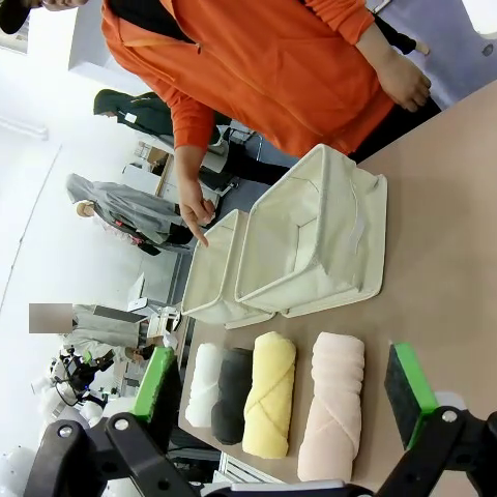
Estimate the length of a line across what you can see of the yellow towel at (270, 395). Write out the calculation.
Actual span ≈ 7.2 cm
Opposite edges: (250, 393), (291, 397)
Span in pixels = √((291 - 250)² + (397 - 393)²) = 41 px
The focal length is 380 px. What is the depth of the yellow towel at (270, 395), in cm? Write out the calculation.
Depth = focal length × actual span / span in pixels = 380 × 7.2 / 41 = 66.7 cm
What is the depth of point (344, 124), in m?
0.697
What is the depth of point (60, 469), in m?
0.070
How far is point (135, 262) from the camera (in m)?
4.834
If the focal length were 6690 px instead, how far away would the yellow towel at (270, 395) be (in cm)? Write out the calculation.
Depth = focal length × actual span / span in pixels = 6690 × 7.2 / 41 = 1174.8 cm
